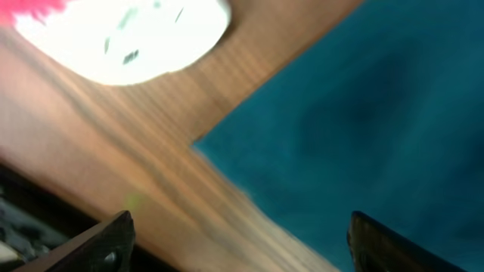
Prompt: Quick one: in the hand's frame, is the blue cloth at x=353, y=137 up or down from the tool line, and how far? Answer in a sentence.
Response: For the arm to point straight at the blue cloth, its up/down shift in the gripper's own frame is 0.7 cm up.

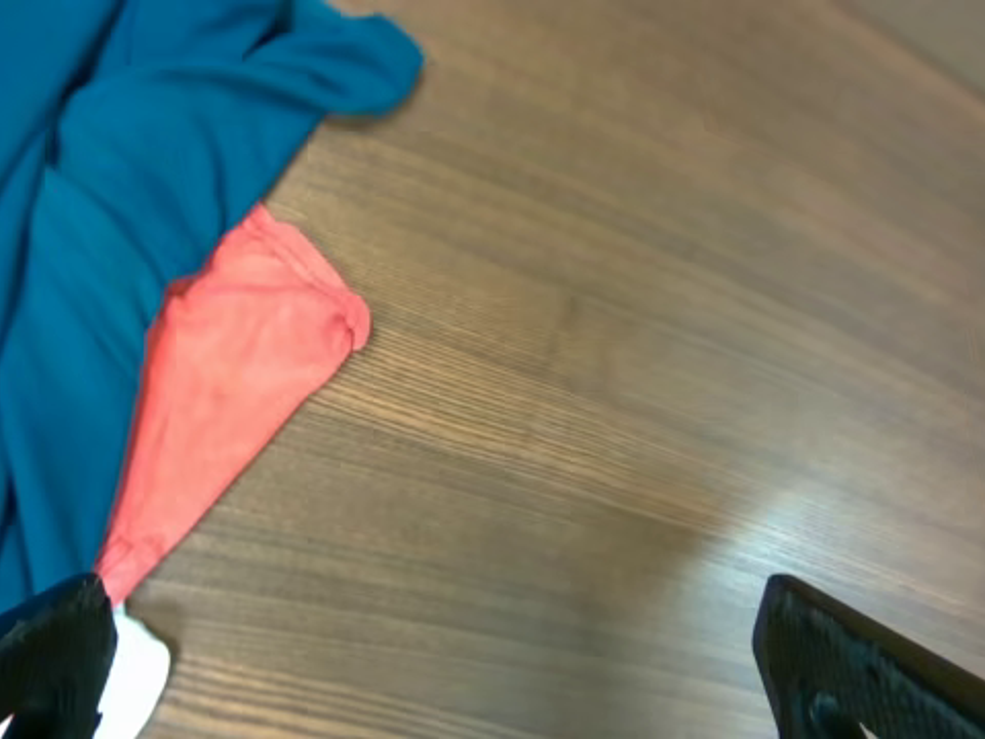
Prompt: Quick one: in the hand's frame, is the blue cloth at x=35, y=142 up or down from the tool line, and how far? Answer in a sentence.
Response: For the arm to point straight at the blue cloth, its up/down shift in the gripper's own frame is 4.0 cm up.

